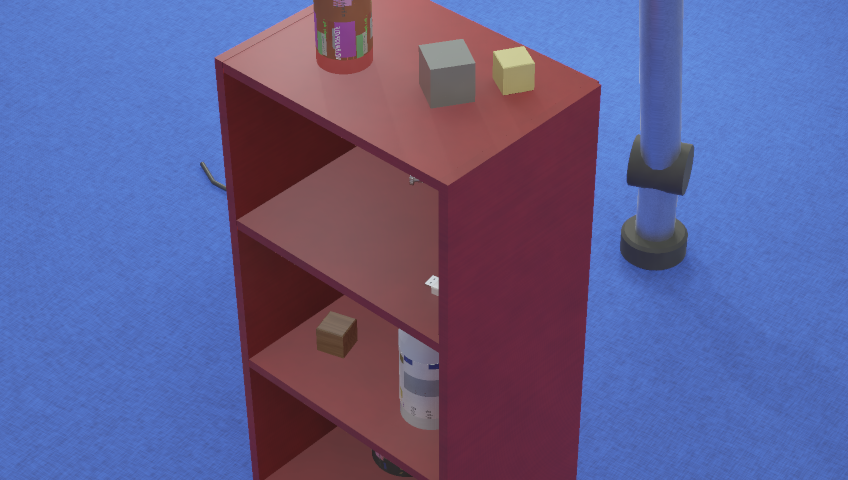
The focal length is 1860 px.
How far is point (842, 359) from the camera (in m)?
2.176
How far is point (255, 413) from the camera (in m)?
1.949
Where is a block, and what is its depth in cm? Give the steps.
Pixel: (336, 334)
Endpoints: (317, 328), (356, 341)
Apparent span = √((356 - 317)² + (341 - 328)²) = 41 px
Real span ≈ 4.4 cm
Distance from the camera = focal length · real span / apparent span = 1860 · 4.4 / 41 = 199.6 cm
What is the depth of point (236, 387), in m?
2.146
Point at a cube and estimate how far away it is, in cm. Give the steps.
Pixel: (447, 73)
Endpoints: (442, 42), (452, 104)
Apparent span = √((452 - 442)² + (104 - 42)²) = 63 px
Real span ≈ 5.5 cm
Distance from the camera = focal length · real span / apparent span = 1860 · 5.5 / 63 = 162.4 cm
